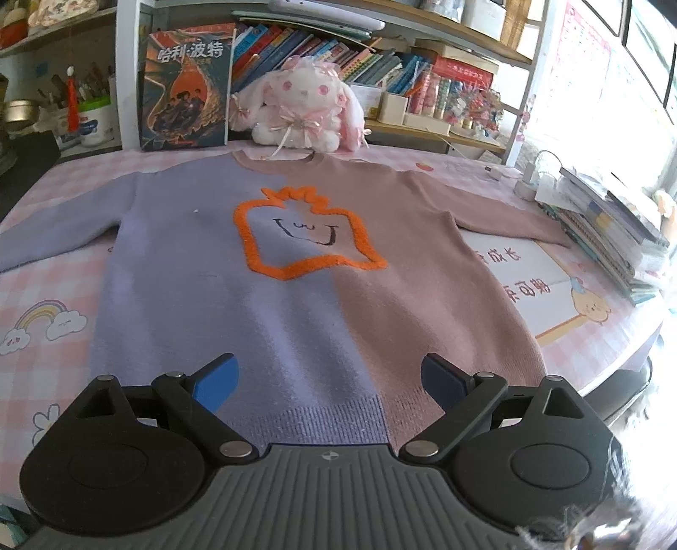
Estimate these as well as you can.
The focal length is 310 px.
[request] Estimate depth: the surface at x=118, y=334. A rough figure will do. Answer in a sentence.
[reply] It's roughly 192 millimeters from the lens.
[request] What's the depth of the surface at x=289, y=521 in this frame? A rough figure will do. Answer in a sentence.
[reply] It's roughly 38 millimeters from the lens.
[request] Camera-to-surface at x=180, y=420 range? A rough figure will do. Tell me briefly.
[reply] Roughly 64 millimeters.
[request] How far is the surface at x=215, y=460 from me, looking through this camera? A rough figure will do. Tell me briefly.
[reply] Close to 53 millimeters.
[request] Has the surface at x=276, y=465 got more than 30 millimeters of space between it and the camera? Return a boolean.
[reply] true
